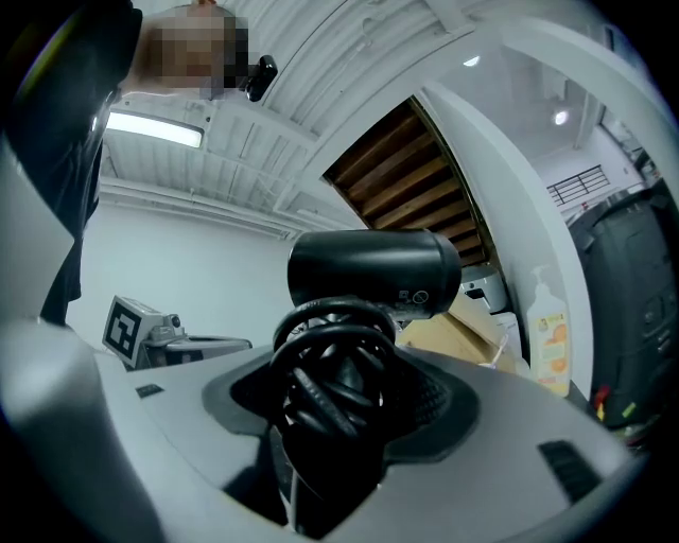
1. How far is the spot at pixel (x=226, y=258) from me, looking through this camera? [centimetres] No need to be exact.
200
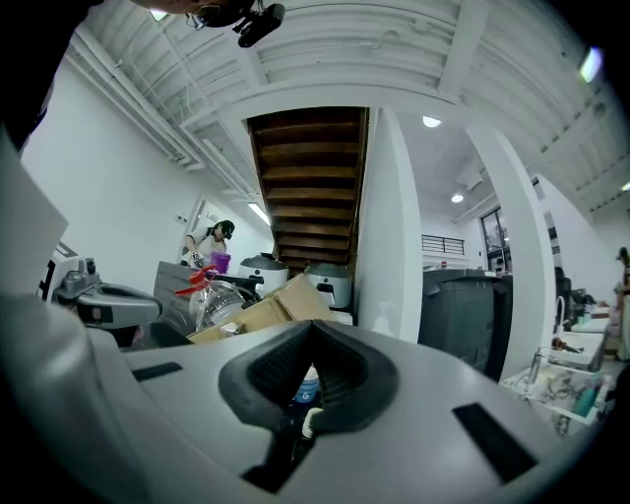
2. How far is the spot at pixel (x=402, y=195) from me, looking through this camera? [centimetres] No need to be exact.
72
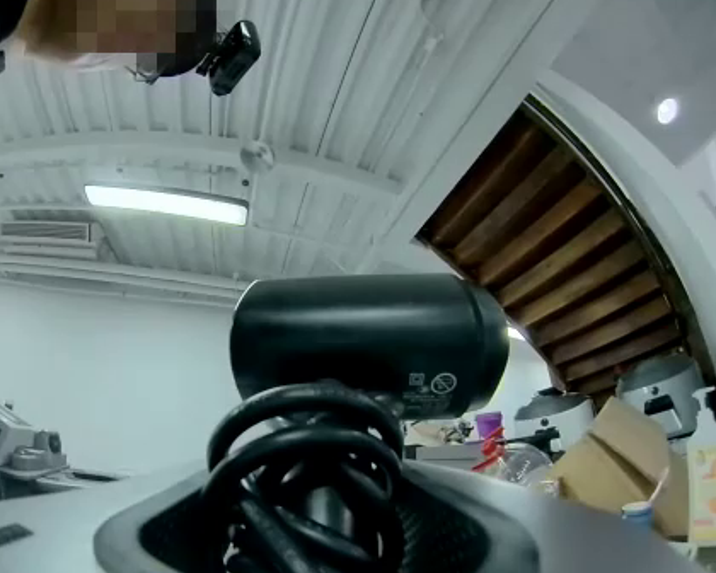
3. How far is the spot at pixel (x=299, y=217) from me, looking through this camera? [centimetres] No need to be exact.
216
